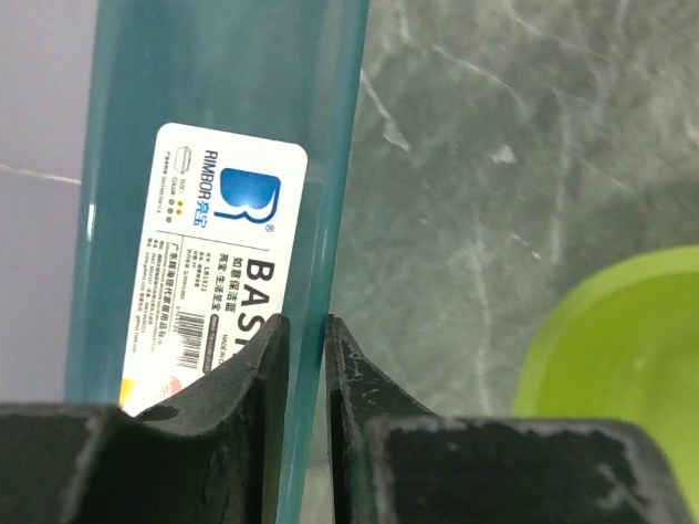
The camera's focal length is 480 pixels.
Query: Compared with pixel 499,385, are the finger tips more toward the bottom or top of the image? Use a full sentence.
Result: The finger tips are nearer the top of the image than pixel 499,385.
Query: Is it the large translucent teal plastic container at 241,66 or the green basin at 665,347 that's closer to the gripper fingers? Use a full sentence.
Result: Checking the large translucent teal plastic container at 241,66 against the green basin at 665,347, the one nearer my gripper is the large translucent teal plastic container.
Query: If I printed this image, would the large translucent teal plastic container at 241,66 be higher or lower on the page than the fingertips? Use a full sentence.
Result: In the image, the large translucent teal plastic container at 241,66 appears higher than the fingertips.
